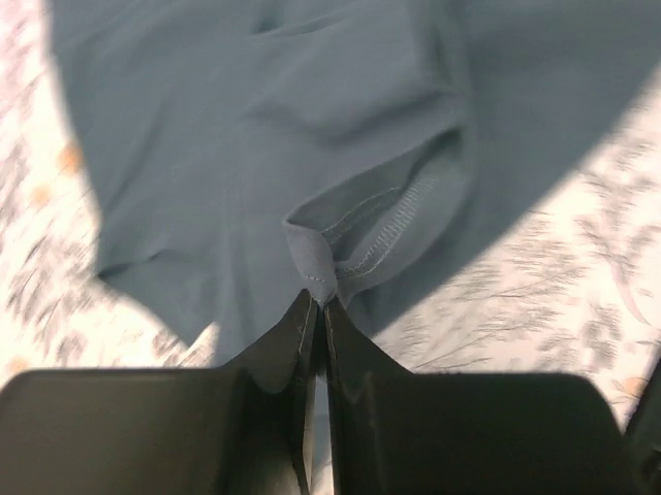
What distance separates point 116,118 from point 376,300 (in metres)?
0.21

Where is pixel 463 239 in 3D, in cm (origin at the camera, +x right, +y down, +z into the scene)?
(7.8, -0.6, 22.5)

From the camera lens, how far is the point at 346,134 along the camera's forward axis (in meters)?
0.23

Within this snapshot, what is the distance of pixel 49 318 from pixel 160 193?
13.8 cm

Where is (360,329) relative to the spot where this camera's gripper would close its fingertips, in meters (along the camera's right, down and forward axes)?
(0.024, 0.028, 0.088)

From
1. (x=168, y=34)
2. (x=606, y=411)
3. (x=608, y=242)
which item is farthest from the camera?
(x=168, y=34)

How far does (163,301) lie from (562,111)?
0.27m

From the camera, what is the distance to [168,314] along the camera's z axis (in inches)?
10.93

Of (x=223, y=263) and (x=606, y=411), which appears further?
(x=223, y=263)

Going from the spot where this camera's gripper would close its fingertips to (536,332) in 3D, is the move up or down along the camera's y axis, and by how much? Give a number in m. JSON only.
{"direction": "down", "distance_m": 0.027}

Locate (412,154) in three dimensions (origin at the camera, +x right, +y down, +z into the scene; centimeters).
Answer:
(5.0, -5.4, 22.3)

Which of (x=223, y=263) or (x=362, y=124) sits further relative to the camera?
(x=223, y=263)

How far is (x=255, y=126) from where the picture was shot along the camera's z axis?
0.824 ft

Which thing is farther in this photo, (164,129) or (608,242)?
(164,129)

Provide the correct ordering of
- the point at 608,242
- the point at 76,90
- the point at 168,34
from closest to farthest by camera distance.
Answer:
1. the point at 608,242
2. the point at 168,34
3. the point at 76,90

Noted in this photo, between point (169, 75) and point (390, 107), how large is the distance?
0.15 metres

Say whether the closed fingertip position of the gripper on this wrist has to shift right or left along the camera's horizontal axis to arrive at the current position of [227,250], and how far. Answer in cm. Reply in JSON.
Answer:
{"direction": "left", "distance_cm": 6.0}

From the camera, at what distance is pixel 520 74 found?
0.21 meters

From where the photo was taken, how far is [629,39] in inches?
7.82

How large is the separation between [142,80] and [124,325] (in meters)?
0.17

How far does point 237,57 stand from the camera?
0.25m

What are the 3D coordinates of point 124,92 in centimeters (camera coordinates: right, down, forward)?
(-13.5, -10.8, 27.3)

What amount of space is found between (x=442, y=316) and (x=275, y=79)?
173 millimetres

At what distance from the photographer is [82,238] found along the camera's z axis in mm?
291

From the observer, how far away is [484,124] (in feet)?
0.72

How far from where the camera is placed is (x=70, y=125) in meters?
0.29

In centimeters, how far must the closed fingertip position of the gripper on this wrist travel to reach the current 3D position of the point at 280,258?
10.6
